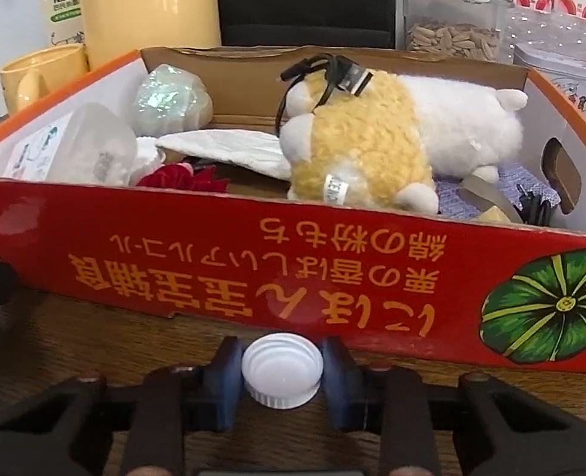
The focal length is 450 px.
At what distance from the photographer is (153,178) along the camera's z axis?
209mm

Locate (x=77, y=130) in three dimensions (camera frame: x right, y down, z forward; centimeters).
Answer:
(-9.8, -4.9, 18.3)

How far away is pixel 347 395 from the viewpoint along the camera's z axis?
0.094 meters

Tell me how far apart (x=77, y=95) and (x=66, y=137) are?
12.2 centimetres

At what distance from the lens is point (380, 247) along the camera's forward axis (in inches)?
5.33

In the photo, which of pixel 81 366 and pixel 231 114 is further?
pixel 231 114

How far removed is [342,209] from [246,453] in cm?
8.8

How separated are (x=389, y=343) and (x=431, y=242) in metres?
0.051

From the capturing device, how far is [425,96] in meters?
0.192

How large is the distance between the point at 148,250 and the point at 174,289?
2.0 centimetres

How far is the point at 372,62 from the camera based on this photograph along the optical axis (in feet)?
1.030

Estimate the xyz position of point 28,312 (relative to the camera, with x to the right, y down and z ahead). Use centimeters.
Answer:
(-13.3, 3.7, 19.4)

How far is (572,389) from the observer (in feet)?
0.491

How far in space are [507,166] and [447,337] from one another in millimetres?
99

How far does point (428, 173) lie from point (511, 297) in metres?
0.052

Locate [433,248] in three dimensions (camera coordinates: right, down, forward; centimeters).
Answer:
(4.3, 0.3, 13.1)

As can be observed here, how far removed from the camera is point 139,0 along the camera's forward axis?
1.109 ft

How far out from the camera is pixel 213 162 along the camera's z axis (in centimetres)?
28.0

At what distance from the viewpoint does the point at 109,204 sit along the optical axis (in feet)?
0.493

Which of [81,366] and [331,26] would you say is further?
[331,26]

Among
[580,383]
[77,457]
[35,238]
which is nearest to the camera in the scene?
[77,457]

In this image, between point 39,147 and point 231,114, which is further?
point 231,114

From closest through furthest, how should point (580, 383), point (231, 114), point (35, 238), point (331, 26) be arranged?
point (580, 383)
point (35, 238)
point (231, 114)
point (331, 26)
